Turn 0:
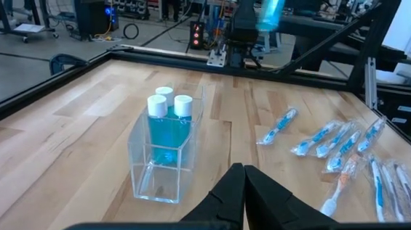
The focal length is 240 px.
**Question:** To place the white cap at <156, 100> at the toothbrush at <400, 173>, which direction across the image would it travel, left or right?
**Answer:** Right.

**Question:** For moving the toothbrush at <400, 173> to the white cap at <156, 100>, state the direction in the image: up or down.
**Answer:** Up.

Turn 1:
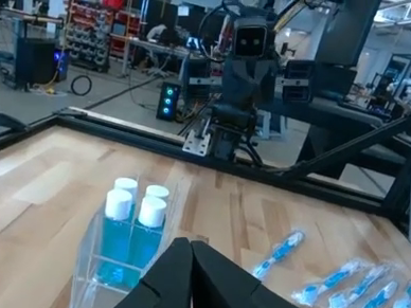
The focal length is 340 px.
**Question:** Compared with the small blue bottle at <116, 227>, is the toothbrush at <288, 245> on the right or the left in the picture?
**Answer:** Right.

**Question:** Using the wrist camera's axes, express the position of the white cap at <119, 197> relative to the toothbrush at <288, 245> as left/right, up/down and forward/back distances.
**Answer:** 205 mm left, then 65 mm up, then 166 mm back.

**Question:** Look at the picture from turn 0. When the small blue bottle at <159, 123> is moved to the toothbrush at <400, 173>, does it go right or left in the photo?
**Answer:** Right.

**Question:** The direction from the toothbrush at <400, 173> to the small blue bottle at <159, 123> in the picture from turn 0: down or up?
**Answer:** Up.

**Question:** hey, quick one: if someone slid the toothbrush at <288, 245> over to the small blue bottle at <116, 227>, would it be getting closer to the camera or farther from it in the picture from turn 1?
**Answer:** Closer.

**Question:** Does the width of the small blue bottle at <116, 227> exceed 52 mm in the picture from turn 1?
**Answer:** Nope.

